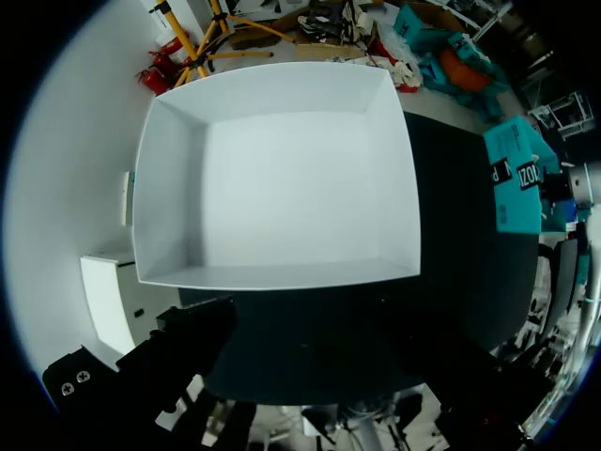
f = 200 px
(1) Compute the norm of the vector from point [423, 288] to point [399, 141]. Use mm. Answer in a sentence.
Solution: The direct distance between point [423, 288] and point [399, 141] works out to 295 mm.
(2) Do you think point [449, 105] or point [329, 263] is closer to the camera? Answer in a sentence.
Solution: Comparing how far point [449, 105] and point [329, 263] are from the camera, the nearer is point [329, 263].
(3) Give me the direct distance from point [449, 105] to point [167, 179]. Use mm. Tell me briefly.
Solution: From point [449, 105] to point [167, 179] it is 2084 mm.
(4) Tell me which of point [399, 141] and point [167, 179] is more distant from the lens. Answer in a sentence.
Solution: In terms of distance to the camera, between point [399, 141] and point [167, 179] the larger belongs to point [167, 179].
